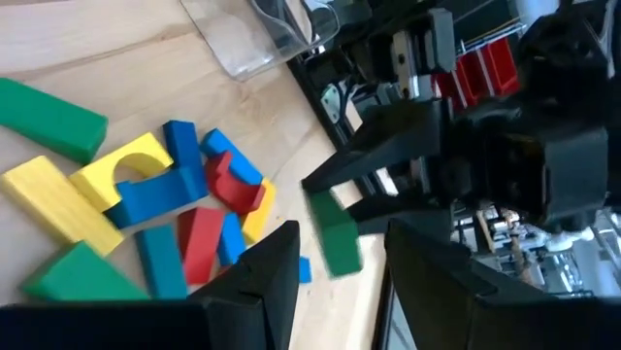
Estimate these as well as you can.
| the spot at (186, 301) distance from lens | 34 mm |
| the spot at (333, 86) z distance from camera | 568 mm |
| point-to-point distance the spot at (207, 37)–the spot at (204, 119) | 108 mm |
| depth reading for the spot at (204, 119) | 326 mm |
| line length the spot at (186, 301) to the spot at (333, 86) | 565 mm |
